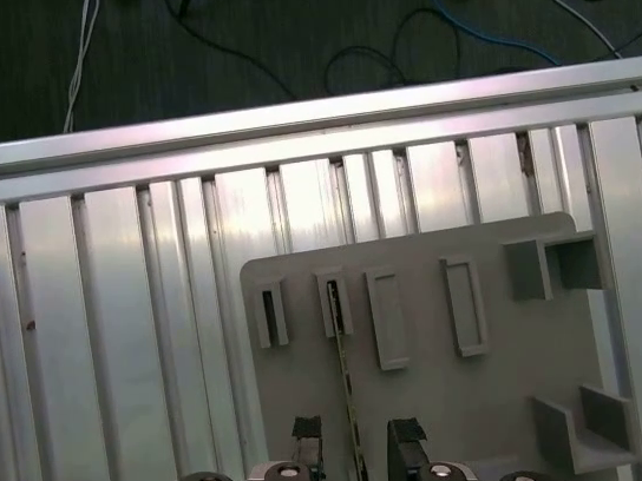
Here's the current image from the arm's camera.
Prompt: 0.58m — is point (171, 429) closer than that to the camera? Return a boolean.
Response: true

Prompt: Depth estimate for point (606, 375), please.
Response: 0.284m

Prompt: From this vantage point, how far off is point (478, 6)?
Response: 1.175m

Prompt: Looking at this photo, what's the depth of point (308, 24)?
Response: 1.156m

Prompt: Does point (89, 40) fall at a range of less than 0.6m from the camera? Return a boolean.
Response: false

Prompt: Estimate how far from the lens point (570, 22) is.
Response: 1.181m

